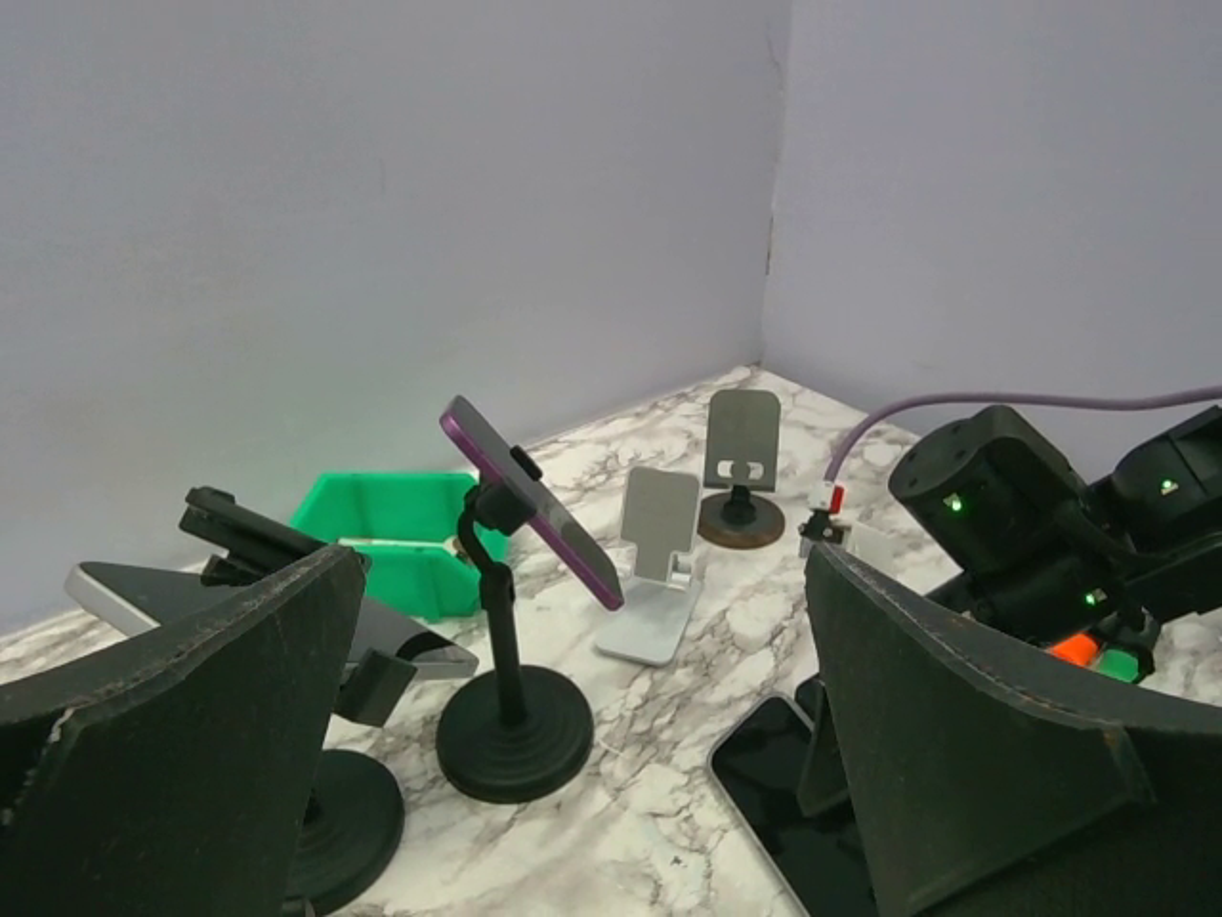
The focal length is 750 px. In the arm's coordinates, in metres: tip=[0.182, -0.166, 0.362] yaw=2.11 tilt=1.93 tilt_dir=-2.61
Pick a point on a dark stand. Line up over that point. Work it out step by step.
Dark stand: pixel (516, 730)
Where the gripper would land: below the picture
Gap right in the picture ≈ -0.070 m
Gap up in the picture ≈ 0.243 m
Picture right, in the arm's axes = (cos(yaw), sin(yaw)) = (cos(2.11), sin(2.11)) = (-0.513, 0.858)
Picture up, in the arm's axes = (-sin(yaw), cos(yaw)) = (-0.858, -0.513)
Move = gap right × picture right + gap up × picture up = -0.070 × (-0.513, 0.858) + 0.243 × (-0.858, -0.513) = (-0.173, -0.185) m
Target = tip + move = (0.182, -0.166) + (-0.173, -0.185) = (0.009, -0.351) m
Distance to move = √((-0.173)² + (-0.185)²) = 0.253 m
Lined up before moving (within 0.02 m)? 0.253 ≥ 0.02, so no
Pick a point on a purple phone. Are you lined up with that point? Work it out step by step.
Purple phone: pixel (464, 425)
Where the gripper would land: below the picture
Gap right in the picture ≈ -0.076 m
Gap up in the picture ≈ 0.235 m
Picture right, in the arm's axes = (cos(yaw), sin(yaw)) = (cos(2.11), sin(2.11)) = (-0.513, 0.858)
Picture up, in the arm's axes = (-sin(yaw), cos(yaw)) = (-0.858, -0.513)
Move = gap right × picture right + gap up × picture up = -0.076 × (-0.513, 0.858) + 0.235 × (-0.858, -0.513) = (-0.163, -0.186) m
Target = tip + move = (0.182, -0.166) + (-0.163, -0.186) = (0.019, -0.352) m
Distance to move = √((-0.163)² + (-0.186)²) = 0.247 m
Lined up (within 0.02 m)? 0.247 ≥ 0.02, so no
